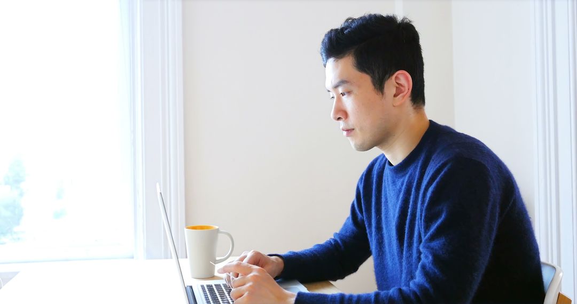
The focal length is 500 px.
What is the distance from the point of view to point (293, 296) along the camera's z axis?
36.5 inches

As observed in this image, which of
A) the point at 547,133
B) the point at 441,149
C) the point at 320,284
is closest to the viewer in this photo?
the point at 441,149

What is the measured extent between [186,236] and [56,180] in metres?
1.07

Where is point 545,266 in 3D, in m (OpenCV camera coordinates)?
(0.52, 0.23, 1.02)

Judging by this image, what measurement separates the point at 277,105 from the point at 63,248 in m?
1.07

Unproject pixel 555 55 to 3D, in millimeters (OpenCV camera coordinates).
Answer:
(910, -330, 1708)

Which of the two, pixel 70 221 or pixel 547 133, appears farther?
pixel 70 221

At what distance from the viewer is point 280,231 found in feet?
6.89

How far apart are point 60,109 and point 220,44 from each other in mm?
707

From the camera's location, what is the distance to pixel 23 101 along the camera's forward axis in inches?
80.1

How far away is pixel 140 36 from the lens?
1.97m

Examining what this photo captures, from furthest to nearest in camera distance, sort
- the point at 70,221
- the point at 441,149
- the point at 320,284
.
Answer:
1. the point at 70,221
2. the point at 320,284
3. the point at 441,149

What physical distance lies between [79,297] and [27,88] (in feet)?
4.18

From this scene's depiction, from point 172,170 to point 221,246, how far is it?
14.5 inches

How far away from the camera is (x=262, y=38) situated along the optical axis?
6.84 feet

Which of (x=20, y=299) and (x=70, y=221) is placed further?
(x=70, y=221)

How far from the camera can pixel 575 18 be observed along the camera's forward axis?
1647 millimetres

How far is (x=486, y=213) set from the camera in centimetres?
87

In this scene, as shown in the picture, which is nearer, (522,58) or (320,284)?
(320,284)

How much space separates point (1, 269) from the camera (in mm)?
1948

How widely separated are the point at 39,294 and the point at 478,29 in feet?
6.07

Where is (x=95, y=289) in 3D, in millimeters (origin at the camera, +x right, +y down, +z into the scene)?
(-437, 312, 1136)

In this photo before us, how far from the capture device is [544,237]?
5.79ft
